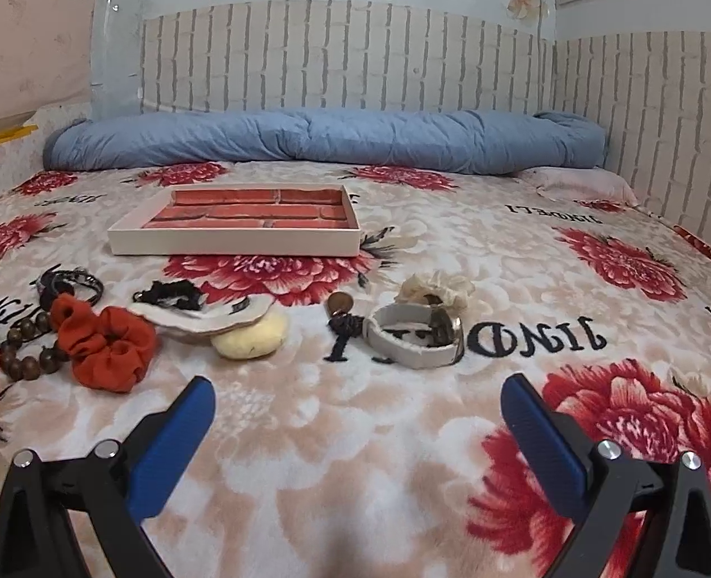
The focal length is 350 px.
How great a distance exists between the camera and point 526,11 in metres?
1.02

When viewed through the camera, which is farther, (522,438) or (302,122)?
(302,122)

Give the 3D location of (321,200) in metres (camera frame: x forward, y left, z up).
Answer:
(0.604, 0.061, 0.158)

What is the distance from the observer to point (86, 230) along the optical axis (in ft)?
1.45

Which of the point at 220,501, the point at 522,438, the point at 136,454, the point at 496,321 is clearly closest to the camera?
the point at 136,454

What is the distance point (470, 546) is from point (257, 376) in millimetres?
178

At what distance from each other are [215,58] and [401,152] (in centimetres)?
90.5

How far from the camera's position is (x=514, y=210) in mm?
667

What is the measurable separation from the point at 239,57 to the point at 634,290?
147.2 centimetres

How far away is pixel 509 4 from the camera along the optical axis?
1.01 m

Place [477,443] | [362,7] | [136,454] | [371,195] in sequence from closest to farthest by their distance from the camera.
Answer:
[136,454], [477,443], [371,195], [362,7]

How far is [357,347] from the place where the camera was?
27.7 cm

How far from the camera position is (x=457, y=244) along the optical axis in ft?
1.57

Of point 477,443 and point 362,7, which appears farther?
point 362,7

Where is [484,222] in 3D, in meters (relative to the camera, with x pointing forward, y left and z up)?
(0.574, -0.227, 0.116)

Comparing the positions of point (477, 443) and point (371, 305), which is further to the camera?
point (371, 305)

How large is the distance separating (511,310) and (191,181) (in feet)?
2.40

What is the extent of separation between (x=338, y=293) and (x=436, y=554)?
0.26 m

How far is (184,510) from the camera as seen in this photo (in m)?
0.13

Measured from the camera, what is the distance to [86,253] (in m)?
0.37

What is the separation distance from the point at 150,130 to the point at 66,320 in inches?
38.15

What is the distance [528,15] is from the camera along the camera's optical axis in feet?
3.38

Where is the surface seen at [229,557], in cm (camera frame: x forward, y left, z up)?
(11.3, 5.7, -12.2)
